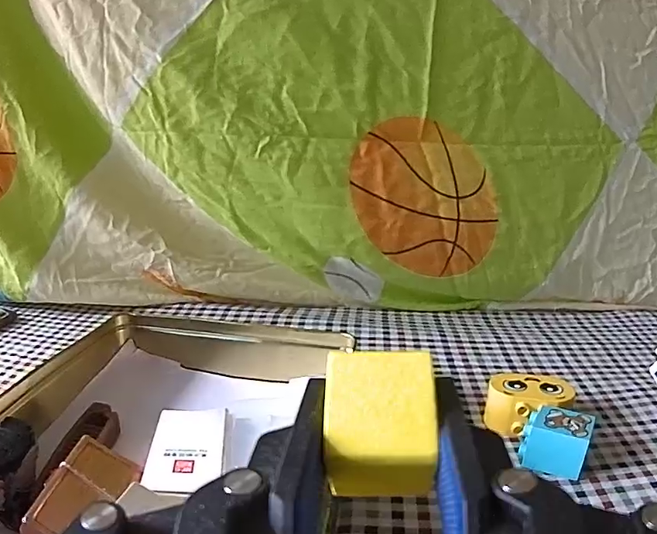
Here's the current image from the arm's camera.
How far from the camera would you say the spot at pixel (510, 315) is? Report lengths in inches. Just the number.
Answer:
19.8
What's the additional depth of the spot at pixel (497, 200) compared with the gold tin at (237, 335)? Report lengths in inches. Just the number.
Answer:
4.0
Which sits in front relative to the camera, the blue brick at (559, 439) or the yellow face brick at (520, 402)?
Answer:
blue brick
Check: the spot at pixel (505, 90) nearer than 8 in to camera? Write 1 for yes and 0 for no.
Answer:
0
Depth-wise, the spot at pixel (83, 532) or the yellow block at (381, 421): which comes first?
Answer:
spot at pixel (83, 532)
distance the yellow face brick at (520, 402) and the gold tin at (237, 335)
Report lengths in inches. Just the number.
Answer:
8.2
